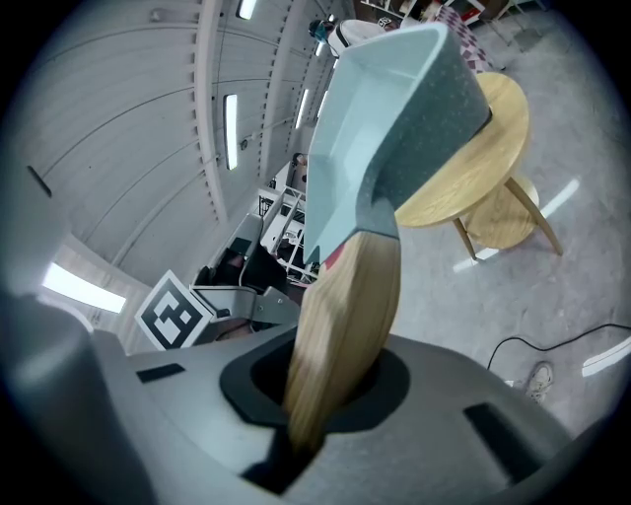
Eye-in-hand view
Operator: Check whether the distance from the camera to the point at (231, 131) exceeds 110 centimeters.
Robot: Yep
Operator: what is distance of the point at (206, 189) to the camera
I need it in centimetres. Answer in a sentence.
Robot: It's 229 centimeters away.
Operator: Checking: how far is the point at (190, 179) from my camera right now in centimetres? Tell me briefly.
Robot: Looks like 179 centimeters.
Operator: Please report how much more distance separates the camera from the point at (290, 202) than from the point at (300, 269). I need it in centimetres. Tell me briefly.
Robot: Approximately 138 centimeters.
